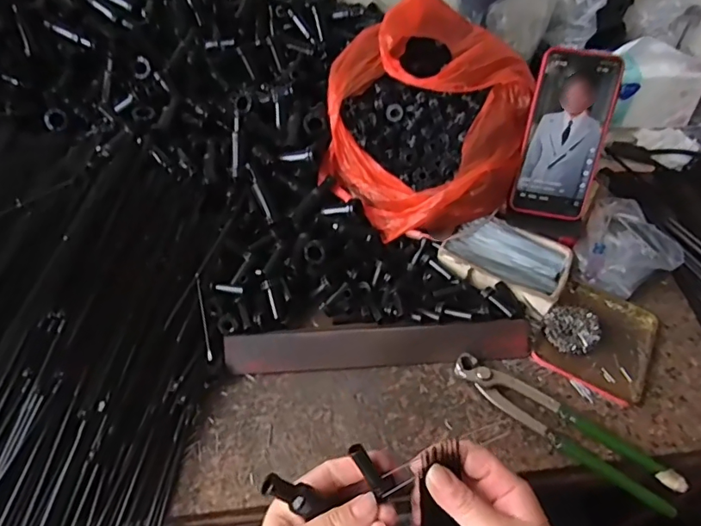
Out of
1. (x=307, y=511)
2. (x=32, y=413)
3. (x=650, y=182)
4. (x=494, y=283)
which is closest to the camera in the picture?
(x=307, y=511)

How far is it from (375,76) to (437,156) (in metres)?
0.11

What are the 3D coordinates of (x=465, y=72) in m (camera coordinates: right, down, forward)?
(0.120, -0.198, 0.522)

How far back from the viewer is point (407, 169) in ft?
1.76

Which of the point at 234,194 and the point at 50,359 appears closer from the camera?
the point at 50,359

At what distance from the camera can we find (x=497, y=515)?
0.29 metres

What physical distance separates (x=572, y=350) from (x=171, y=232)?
40.3cm

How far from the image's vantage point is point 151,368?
41.4cm

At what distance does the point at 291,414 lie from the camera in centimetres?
43.3

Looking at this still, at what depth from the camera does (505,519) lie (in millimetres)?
293

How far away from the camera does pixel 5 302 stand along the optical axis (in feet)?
1.35

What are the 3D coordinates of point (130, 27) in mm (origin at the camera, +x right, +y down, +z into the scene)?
(-280, -299, 636)

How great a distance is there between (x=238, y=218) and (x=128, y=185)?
11.0cm

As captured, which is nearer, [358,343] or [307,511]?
[307,511]

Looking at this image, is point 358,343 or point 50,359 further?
point 358,343

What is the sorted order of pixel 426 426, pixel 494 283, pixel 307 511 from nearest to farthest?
pixel 307 511, pixel 426 426, pixel 494 283

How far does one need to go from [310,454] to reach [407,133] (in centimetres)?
34.2

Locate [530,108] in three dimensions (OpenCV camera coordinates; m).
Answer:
(0.187, -0.160, 0.520)

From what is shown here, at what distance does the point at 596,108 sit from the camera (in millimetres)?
503

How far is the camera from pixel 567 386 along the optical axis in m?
0.47

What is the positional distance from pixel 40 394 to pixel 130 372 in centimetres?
6.3

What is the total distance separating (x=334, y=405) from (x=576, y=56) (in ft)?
1.34

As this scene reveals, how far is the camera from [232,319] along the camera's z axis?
455 mm
